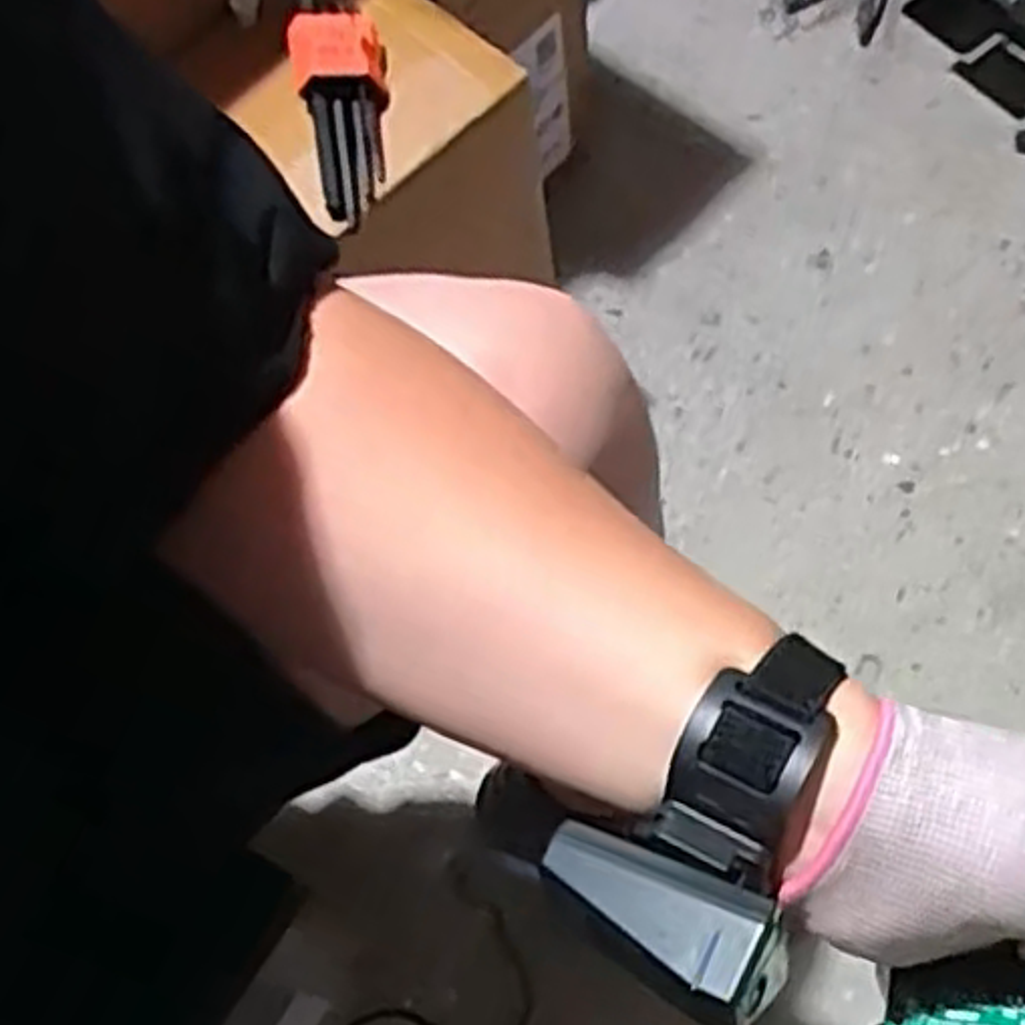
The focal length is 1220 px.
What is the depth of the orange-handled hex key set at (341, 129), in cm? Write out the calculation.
Edges: (301, 10), (355, 231)
Physical size ≈ 13.6 cm
Apparent size = √((355 - 301)² + (231 - 10)²) = 228 px
Distance = focal length · physical size / apparent size = 1220 · 13.6 / 228 = 72.8 cm
